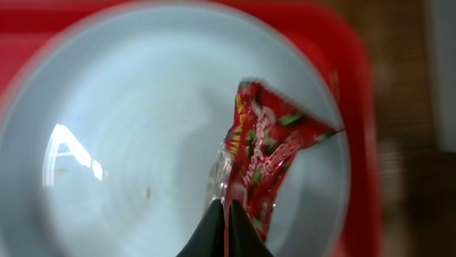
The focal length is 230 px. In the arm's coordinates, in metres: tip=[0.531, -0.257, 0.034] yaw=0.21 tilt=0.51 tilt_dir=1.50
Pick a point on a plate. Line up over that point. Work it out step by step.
Plate: at (117, 122)
Where the gripper would land: (217, 191)
Error right in the picture ≈ -0.055 m
Error up in the picture ≈ 0.038 m
Picture right, in the arm's axes = (cos(yaw), sin(yaw)) = (cos(0.21), sin(0.21)) = (0.978, 0.208)
Picture up, in the arm's axes = (-sin(yaw), cos(yaw)) = (-0.208, 0.978)
Move = error right * picture right + error up * picture up = -0.055 * (0.978, 0.208) + 0.038 * (-0.208, 0.978) = (-0.062, 0.026) m
New position = tip + move = (0.531, -0.257) + (-0.062, 0.026) = (0.469, -0.231) m
Length of the move = sqrt((-0.062)^2 + 0.026^2) = 0.067 m
Lined up to begin with (within 0.02 m)? 0.067 >= 0.02, so no
